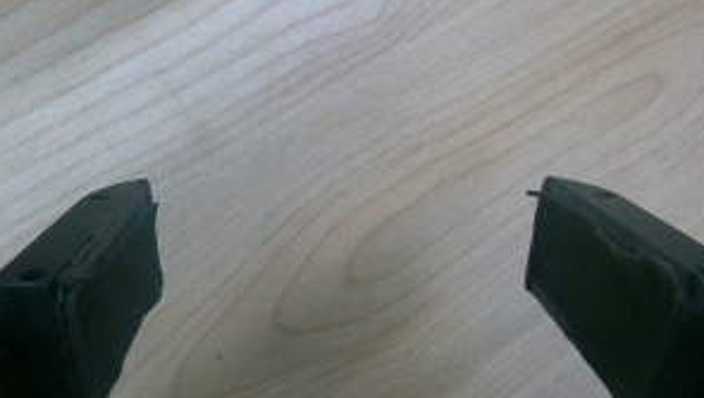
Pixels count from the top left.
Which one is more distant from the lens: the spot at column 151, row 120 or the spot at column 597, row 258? spot at column 151, row 120
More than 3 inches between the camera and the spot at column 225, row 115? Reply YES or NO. YES
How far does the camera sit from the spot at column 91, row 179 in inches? 5.1
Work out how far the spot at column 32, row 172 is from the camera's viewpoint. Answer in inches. 5.0
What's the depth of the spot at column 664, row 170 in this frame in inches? 5.8
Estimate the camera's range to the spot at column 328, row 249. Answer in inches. 5.2
